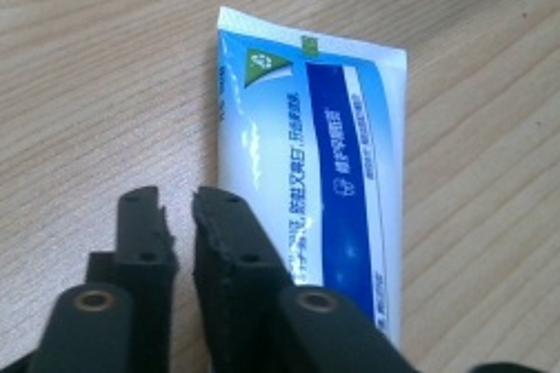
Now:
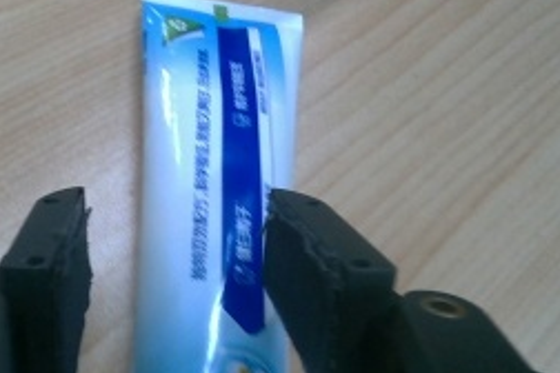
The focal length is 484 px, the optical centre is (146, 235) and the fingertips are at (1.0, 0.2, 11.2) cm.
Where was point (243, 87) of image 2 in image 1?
[343, 143]
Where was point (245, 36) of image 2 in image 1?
[340, 75]
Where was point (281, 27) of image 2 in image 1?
[381, 65]
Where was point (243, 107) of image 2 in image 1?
[344, 170]
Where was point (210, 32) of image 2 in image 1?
[298, 69]
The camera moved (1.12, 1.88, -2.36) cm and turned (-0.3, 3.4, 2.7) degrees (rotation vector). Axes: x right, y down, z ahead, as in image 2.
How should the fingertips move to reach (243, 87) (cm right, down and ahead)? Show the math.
In image 1: (343, 143)
Lens distortion: small
Corrected for the turn = (343, 143) rotated by (0.3, -3.4, -2.7) degrees = (306, 134)
Parallax in x = 306 - 243 = 63 px
Pixels from centre = 306 - 146 = 160 px
Depth = (focal length * move right - pixels from centre * move ahead) / parallax = (484 * 1.12 - 160 * (-2.36)) / 63 = (542.08 - (-377.6)) / 63 = 919.68 / 63 = 14.6 cm
Right of the camera = (x - centre x) * depth / focal length = (243 - 146) * 14.6 / 484 = 2.9 cm
Down from the camera = (y - centre y) * depth / focal length = (87 - 235) * 14.6 / 484 = -4.5 cm
Offset = (right, down, depth) - fingertips = (2.9, -4.5, 14.6) - (1.0, 0.2, 11.2) = (1.9, -4.7, 3.4) cm
Between the fingers? no
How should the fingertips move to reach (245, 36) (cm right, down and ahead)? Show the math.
In image 1: (340, 75)
Lens distortion: small
Corrected for the turn = (340, 75) rotated by (0.3, -3.4, -2.7) degrees = (300, 67)
Parallax in x = 300 - 245 = 55 px
Pixels from centre = 300 - 146 = 154 px
Depth = (focal length * move right - pixels from centre * move ahead) / parallax = (484 * 1.12 - 154 * (-2.36)) / 55 = (542.08 - (-363.44)) / 55 = 905.52 / 55 = 16.5 cm
Right of the camera = (x - centre x) * depth / focal length = (245 - 146) * 16.5 / 484 = 3.4 cm
Down from the camera = (y - centre y) * depth / focal length = (36 - 235) * 16.5 / 484 = -6.8 cm
Offset = (right, down, depth) - fingertips = (3.4, -6.8, 16.5) - (1.0, 0.2, 11.2) = (2.4, -7.0, 5.3) cm
Between the fingers? no
